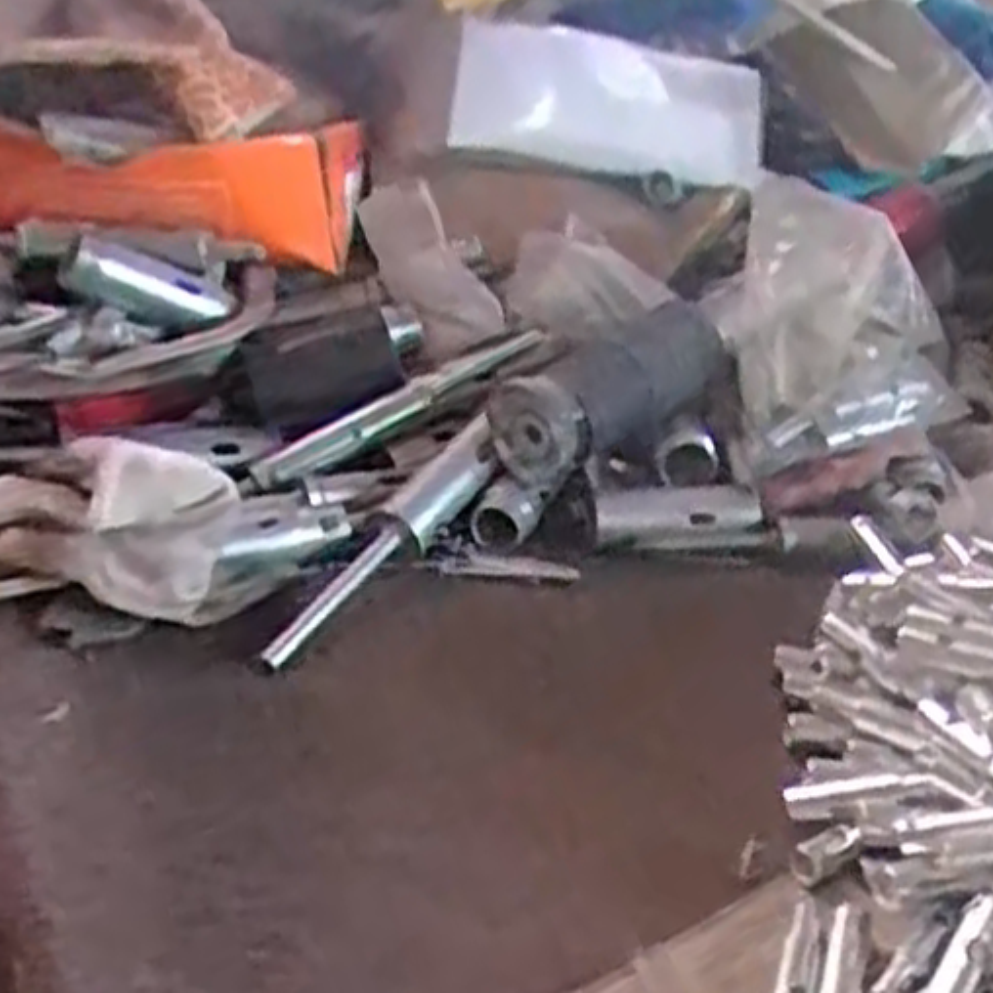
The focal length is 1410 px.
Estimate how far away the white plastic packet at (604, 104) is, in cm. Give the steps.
Endpoints: (454, 79), (761, 130)
Actual size ≈ 16.3 cm
Size in the image = √((761 - 454)² + (130 - 79)²) = 311 px
Depth = focal length × actual size / size in the image = 1410 × 16.3 / 311 = 73.9 cm
